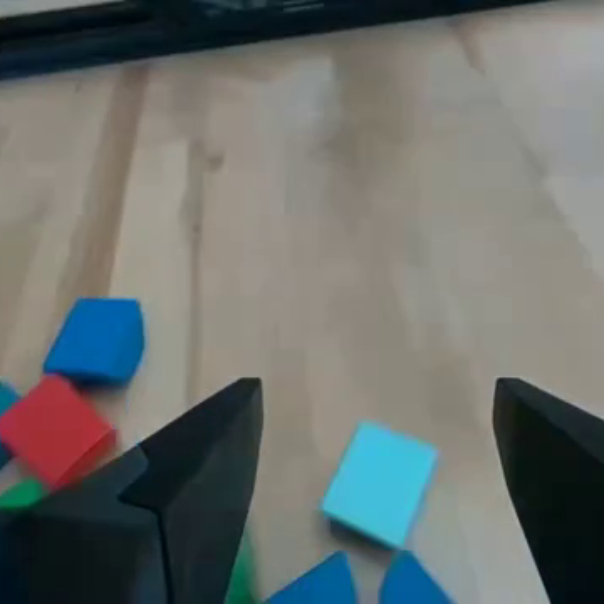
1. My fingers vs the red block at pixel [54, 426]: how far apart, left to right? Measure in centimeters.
left by 11.3 cm
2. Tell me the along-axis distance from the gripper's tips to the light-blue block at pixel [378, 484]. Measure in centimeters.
about 5.5 cm
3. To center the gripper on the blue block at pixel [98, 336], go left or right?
left
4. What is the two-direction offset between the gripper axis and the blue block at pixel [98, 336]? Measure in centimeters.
left by 10.7 cm, down by 3.7 cm
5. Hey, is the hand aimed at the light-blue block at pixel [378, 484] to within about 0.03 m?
no
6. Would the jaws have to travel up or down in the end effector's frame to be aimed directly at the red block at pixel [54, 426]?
down
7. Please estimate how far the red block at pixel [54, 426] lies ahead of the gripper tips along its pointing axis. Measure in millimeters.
about 79 mm
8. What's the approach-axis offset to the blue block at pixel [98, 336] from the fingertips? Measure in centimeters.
about 11.3 cm
